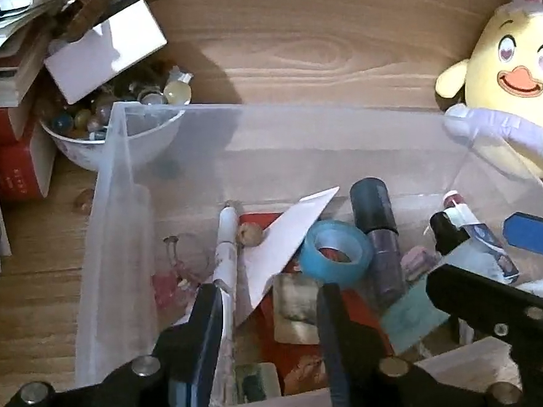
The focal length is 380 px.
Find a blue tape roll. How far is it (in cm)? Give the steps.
Pixel: (340, 237)
Opposite edges: (303, 240), (368, 265)
Size in pixels = sqrt((368 - 303)**2 + (265 - 240)**2) = 70 px
Actual size ~ 3.9 cm
Distance = focal length * actual size / size in pixels = 380 * 3.9 / 70 = 21.2 cm
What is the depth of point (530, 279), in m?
0.21
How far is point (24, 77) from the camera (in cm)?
17.3
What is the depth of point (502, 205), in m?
0.24
